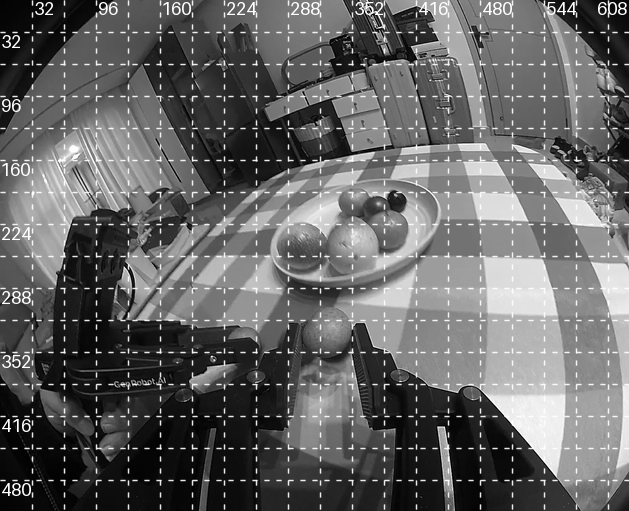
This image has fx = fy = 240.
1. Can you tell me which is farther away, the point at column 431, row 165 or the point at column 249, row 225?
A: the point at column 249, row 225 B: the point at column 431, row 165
A
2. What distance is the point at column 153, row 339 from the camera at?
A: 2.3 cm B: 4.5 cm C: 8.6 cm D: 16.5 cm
D
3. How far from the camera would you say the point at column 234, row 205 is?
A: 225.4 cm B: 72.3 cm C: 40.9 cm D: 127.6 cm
A
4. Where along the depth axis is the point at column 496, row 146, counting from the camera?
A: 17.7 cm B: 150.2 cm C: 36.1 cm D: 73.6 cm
C
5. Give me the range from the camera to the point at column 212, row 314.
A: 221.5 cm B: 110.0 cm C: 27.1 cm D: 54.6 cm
C
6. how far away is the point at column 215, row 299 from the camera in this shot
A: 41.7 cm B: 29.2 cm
B
